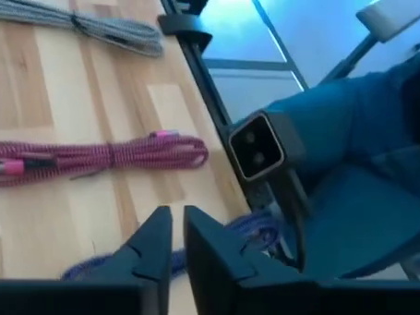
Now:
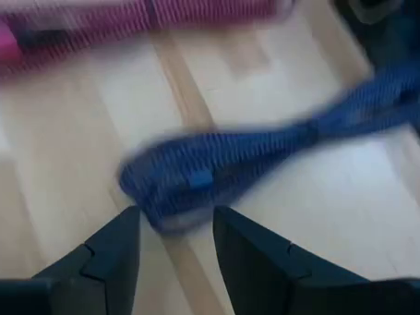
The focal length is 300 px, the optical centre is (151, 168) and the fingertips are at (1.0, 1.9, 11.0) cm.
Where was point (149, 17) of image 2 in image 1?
[110, 159]
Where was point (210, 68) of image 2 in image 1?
[145, 196]
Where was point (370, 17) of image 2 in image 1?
[248, 175]
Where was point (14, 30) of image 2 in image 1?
[23, 158]
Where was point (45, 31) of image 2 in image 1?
[41, 160]
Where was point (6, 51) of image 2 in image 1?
[14, 170]
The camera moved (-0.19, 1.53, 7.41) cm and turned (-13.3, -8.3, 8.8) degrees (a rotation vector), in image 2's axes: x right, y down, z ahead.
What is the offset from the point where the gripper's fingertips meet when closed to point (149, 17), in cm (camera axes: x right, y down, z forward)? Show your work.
Match in image 1: (110, 159)
Lens distortion: small
With the camera's turn undone = (110, 159) rotated by (13.3, 8.3, -8.8) degrees = (147, 91)
Parallax in y = 91 − 17 = 74 px
Pixels from centre = 91 − 168 = -77 px
Depth = (focal length × move down − pixels from centre × move ahead) ÷ parallax = (300 × 1.53 − (-77) × 7.41) ÷ 74 = (459 − (-570.57)) ÷ 74 = 1029.57 ÷ 74 = 13.9 cm
Right of the camera = (x − centre x) × depth ÷ focal length = (149 − 151) × 13.9 ÷ 300 = -0.1 cm
Down from the camera = (y − centre y) × depth ÷ focal length = (17 − 168) × 13.9 ÷ 300 = -7.0 cm
From the fingertips = (right, down, depth) − fingertips = (-0.1, -7.0, 13.9) − (1.0, 1.9, 11.0) = (-1.1, -8.9, 2.9) cm
Would closing now pinch that exact spot? no
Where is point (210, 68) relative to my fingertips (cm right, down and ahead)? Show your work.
Match in image 1: (145, 196)
Lens distortion: small
With the camera's turn undone = (145, 196) rotated by (13.3, 8.3, -8.8) degrees = (188, 123)
Parallax in y = 123 − 68 = 55 px
Pixels from centre = 123 − 168 = -45 px
Depth = (focal length × move down − pixels from centre × move ahead) ÷ parallax = (300 × 1.53 − (-45) × 7.41) ÷ 55 = (459 − (-333.45)) ÷ 55 = 792.45 ÷ 55 = 14.4 cm
Right of the camera = (x − centre x) × depth ÷ focal length = (210 − 151) × 14.4 ÷ 300 = 2.8 cm
Down from the camera = (y − centre y) × depth ÷ focal length = (68 − 168) × 14.4 ÷ 300 = -4.8 cm
From the fingertips = (right, down, depth) − fingertips = (2.8, -4.8, 14.4) − (1.0, 1.9, 11.0) = (1.8, -6.7, 3.4) cm
Would closing now pinch that exact spot? no
